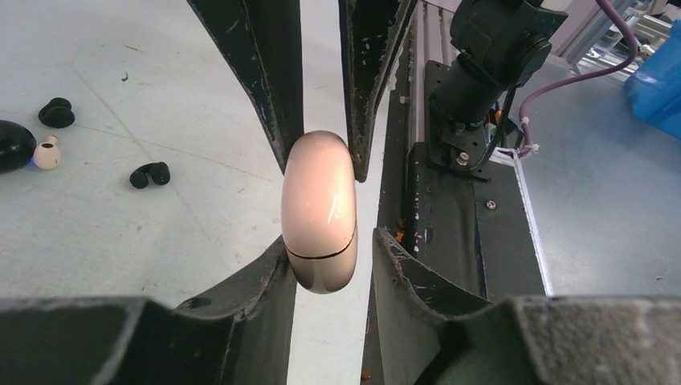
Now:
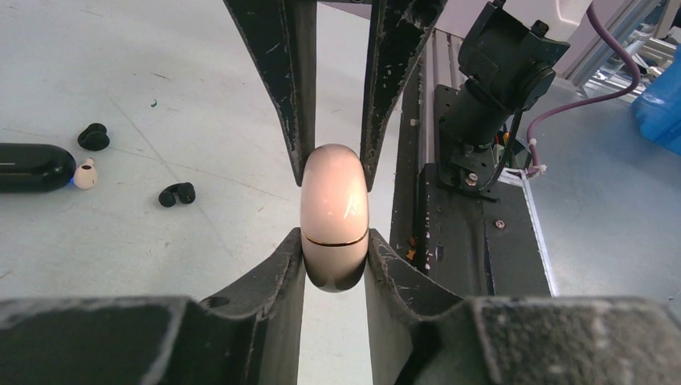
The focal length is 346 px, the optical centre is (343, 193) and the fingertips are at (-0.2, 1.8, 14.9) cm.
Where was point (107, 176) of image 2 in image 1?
[72, 155]
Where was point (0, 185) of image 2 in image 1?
out of view
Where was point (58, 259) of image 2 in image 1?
[17, 245]
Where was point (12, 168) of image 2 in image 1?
out of view
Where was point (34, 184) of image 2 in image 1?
out of view
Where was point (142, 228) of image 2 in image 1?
[112, 211]
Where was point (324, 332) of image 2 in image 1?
[308, 318]
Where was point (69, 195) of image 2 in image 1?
[29, 176]
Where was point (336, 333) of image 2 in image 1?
[320, 319]
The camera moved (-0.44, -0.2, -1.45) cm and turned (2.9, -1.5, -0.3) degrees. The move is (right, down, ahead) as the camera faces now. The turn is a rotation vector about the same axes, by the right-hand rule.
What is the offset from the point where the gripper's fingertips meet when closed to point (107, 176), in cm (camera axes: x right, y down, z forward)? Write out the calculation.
Same point in image 1: (72, 155)
Lens distortion: small
Corrected for the turn = (72, 155) rotated by (-2.9, 1.5, 0.3) degrees = (88, 172)
Parallax in x = 88 − 107 = -19 px
Pixels from centre = 88 − 343 = -255 px
Depth = (focal length × move right − pixels from centre × move ahead) / parallax = (346 × (-0.44) − (-255) × (-1.45)) / (-19) = (-152.24 − 369.75) / (-19) = -521.99 / (-19) = 27.5 cm
Right of the camera ≈ -18.9 cm
Down from the camera ≈ -1.4 cm
From the fingertips = (right, down, depth) − fingertips = (-18.9, -1.4, 27.5) − (-0.2, 1.8, 14.9) = (-18.7, -3.2, 12.6) cm
Is that point where the fingertips would close? no
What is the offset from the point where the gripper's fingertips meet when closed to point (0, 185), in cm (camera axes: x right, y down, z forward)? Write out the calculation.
Same point in image 1: out of view, so can't triangulate
Depth ≈ 23.2 cm
Right of the camera ≈ -23.2 cm
Down from the camera ≈ -0.5 cm
From the fingertips = (right, down, depth) − fingertips = (-23.2, -0.5, 23.2) − (-0.2, 1.8, 14.9) = (-23.0, -2.3, 8.3) cm
Is that point where the fingertips would close? no
